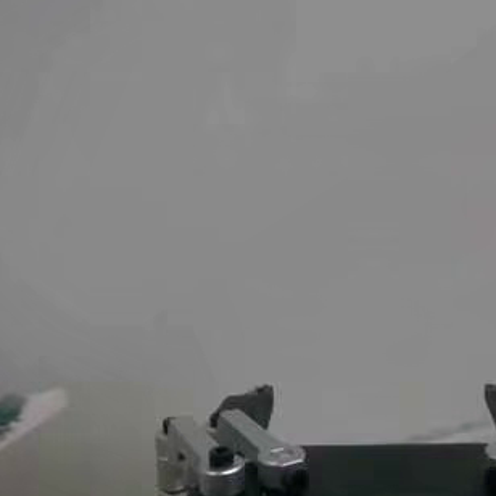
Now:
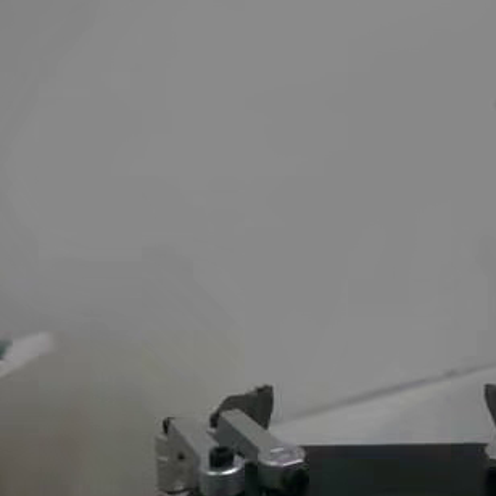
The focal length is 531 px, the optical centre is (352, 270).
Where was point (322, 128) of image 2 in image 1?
[337, 181]
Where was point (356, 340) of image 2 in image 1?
[372, 392]
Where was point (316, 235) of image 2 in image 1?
[331, 287]
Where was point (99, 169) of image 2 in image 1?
[117, 224]
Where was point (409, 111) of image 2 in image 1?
[423, 165]
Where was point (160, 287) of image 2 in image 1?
[175, 339]
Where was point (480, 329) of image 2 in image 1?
out of view
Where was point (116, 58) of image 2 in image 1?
[136, 117]
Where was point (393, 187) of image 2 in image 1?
[408, 239]
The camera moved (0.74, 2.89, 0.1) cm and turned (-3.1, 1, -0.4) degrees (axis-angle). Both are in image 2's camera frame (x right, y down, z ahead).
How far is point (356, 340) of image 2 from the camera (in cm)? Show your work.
Match in image 1: (372, 392)
Lens distortion: small
With the camera's turn undone = (372, 392) rotated by (3.1, -1, 0.4) degrees = (362, 362)
Shift in y = 362 − 340 = 22 px
Pixels from centre = 362 − 270 = 92 px
Depth = (focal length × move down − pixels from centre × move ahead) / shift = (531 × 2.89 − 92 × 0.1) / 22 = (1534.59 − 9.2) / 22 = 1525.39 / 22 = 69.3 cm
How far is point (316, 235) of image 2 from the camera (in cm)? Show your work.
Match in image 1: (331, 287)
Lens distortion: small
With the camera's turn undone = (331, 287) rotated by (3.1, -1, 0.4) degrees = (322, 258)
Shift in y = 258 − 235 = 23 px
Pixels from centre = 258 − 270 = -12 px
Depth = (focal length × move down − pixels from centre × move ahead) / shift = (531 × 2.89 − (-12) × 0.1) / 23 = (1534.59 − (-1.2)) / 23 = 1535.79 / 23 = 66.8 cm
